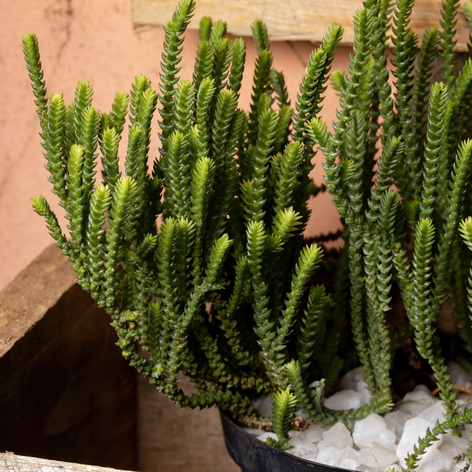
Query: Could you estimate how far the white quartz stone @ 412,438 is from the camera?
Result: About 30.8 cm
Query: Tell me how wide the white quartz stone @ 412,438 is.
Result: About 1.4 cm
